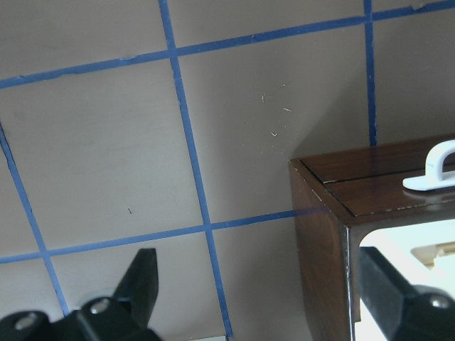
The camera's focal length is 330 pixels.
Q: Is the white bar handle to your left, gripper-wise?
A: No.
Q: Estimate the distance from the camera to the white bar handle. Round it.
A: 27 cm.
